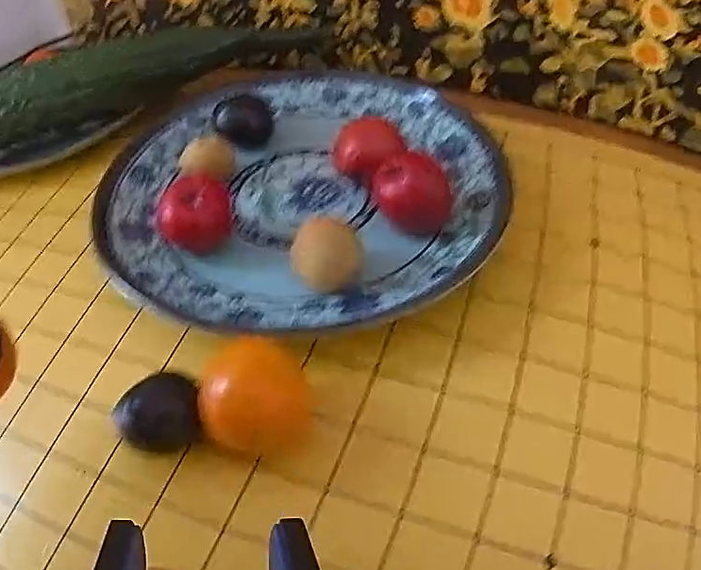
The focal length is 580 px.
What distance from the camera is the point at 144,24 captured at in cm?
34.7

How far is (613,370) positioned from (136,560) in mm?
166

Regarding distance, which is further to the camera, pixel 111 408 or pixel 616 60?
pixel 616 60

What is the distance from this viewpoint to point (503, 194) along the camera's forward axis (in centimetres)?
22.0

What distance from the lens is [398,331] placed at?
0.202 metres

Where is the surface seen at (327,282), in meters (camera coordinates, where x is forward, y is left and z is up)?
(0.198, 0.008, 0.001)

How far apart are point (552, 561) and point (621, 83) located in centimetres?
24.6

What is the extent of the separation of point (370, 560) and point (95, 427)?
0.103m

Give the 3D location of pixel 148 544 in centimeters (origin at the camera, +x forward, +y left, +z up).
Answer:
(15.1, 5.8, -7.6)

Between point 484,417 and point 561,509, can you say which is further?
point 484,417

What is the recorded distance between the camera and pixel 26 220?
262 millimetres

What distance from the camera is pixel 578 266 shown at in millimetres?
221

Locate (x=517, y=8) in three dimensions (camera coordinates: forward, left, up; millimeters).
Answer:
(274, -94, 147)

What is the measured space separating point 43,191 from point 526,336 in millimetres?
247

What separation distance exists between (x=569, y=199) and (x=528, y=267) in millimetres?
51

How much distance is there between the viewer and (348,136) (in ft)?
0.763

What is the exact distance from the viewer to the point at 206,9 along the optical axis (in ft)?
1.085

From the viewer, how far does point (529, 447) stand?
17.1 cm

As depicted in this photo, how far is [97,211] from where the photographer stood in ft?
0.742

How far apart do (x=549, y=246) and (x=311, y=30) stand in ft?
0.591

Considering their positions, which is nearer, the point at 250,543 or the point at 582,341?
the point at 250,543

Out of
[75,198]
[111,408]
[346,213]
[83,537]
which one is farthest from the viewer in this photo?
[75,198]

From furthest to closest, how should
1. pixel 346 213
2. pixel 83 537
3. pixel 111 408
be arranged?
pixel 346 213, pixel 111 408, pixel 83 537
